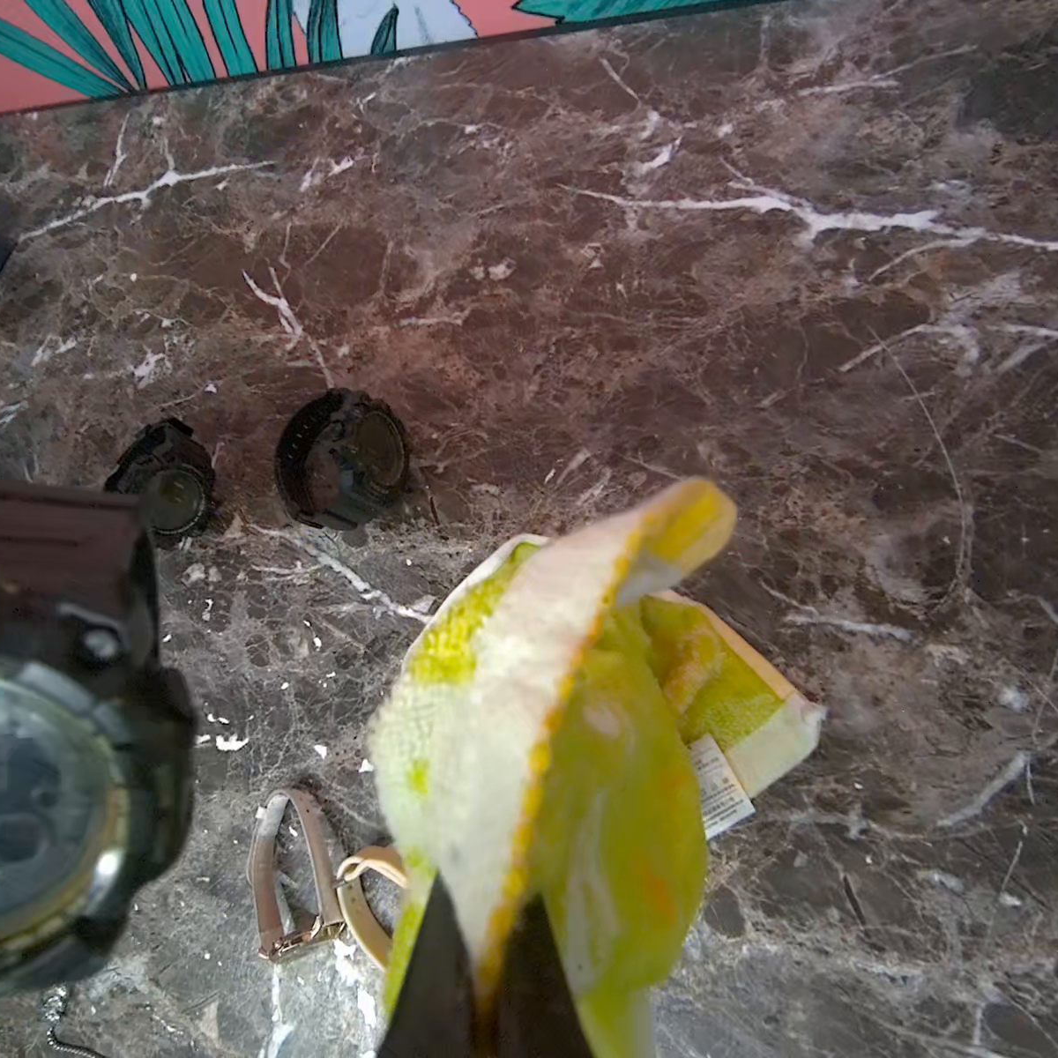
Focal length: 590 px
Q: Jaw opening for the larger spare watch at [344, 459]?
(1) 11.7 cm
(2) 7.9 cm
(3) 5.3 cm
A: 2
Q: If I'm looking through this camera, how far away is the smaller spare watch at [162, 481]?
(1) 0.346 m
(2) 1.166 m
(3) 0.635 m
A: 1
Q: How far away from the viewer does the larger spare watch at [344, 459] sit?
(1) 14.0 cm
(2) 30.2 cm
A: 2
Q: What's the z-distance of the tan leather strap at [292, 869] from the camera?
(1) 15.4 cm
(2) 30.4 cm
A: 2
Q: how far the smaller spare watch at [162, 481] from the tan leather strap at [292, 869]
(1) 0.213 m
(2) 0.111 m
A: 1
